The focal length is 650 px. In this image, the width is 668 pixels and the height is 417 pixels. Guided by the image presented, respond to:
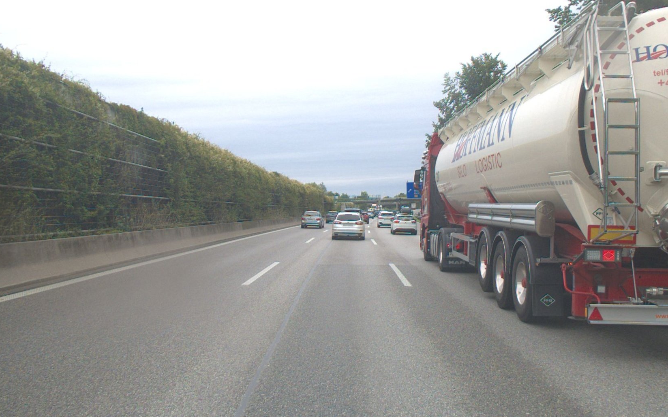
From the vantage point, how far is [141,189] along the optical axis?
2298 cm

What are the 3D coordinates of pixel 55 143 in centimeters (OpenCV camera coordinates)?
(-662, -147, 1583)

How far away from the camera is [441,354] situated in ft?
23.5

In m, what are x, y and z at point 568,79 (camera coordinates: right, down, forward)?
(2.84, -1.50, 7.83)

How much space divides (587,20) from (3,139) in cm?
1162

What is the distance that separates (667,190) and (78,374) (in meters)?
5.88

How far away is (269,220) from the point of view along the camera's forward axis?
50.8 meters

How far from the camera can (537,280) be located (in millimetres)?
8632

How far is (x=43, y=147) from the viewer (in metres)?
15.4

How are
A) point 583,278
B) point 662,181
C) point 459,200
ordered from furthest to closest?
point 459,200 → point 583,278 → point 662,181

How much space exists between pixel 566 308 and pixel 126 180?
16.2 metres

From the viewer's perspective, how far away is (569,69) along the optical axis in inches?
343

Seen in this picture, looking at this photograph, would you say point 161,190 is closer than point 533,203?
No

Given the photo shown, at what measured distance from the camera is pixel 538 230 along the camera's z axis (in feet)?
28.3

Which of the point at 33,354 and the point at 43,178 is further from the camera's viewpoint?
the point at 43,178

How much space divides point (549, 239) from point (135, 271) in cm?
1049

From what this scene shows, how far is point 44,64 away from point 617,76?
14189 mm

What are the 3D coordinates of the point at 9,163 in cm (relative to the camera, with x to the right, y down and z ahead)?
(-662, -88, 1360)

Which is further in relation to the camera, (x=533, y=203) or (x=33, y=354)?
(x=533, y=203)

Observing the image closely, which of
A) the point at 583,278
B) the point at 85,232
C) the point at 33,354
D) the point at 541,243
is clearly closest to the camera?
the point at 33,354

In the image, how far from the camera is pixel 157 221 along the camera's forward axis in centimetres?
2346

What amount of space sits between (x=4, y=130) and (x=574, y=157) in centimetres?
1155

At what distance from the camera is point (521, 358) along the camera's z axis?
6.97 metres
